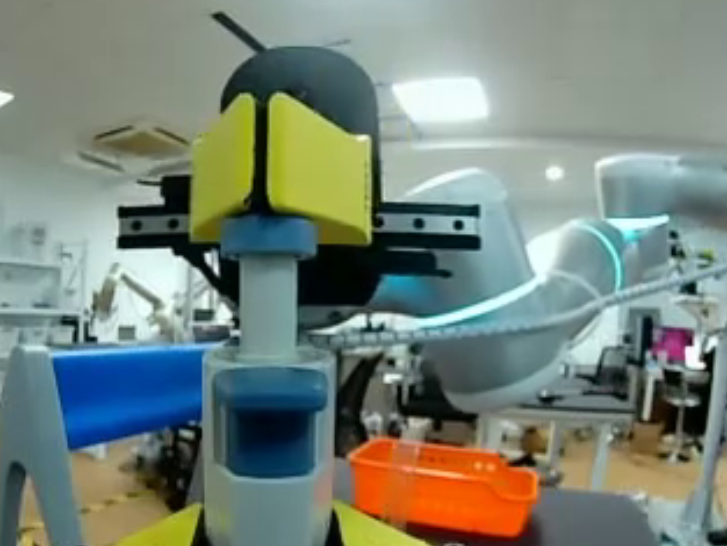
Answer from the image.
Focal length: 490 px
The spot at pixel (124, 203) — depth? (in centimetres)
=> Approximately 541.4 centimetres
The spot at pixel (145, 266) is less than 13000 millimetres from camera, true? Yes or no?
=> Yes
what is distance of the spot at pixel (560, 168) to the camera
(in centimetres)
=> Approximately 443.9 centimetres
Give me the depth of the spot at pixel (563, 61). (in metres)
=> Approximately 2.688 metres
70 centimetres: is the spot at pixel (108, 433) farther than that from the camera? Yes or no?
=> No
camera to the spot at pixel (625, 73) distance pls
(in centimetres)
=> Approximately 266.2 centimetres
